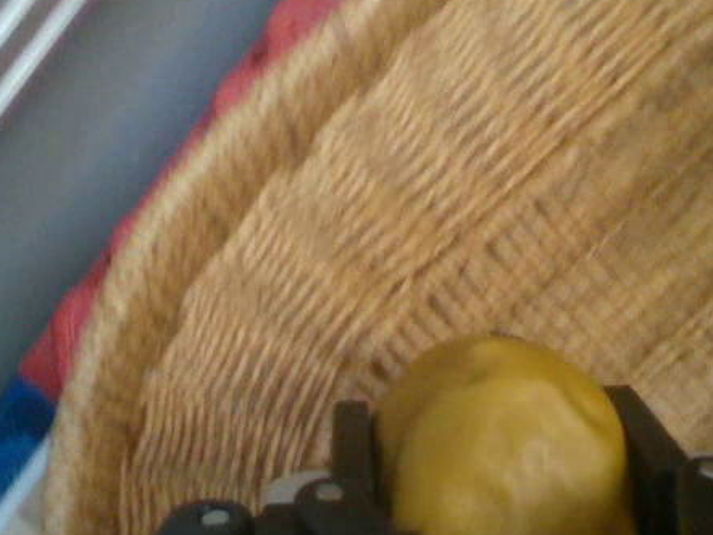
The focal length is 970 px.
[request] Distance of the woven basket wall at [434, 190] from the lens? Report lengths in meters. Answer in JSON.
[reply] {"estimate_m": 0.273}
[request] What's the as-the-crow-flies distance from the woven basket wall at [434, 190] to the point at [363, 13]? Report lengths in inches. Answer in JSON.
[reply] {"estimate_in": 2.4}
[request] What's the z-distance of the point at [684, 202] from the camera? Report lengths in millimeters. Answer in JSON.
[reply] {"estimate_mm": 272}
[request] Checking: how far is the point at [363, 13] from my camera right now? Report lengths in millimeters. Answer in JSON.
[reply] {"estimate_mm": 231}
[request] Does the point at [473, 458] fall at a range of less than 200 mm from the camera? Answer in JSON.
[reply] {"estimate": true}
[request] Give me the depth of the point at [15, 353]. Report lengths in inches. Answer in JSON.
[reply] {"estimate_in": 22.9}
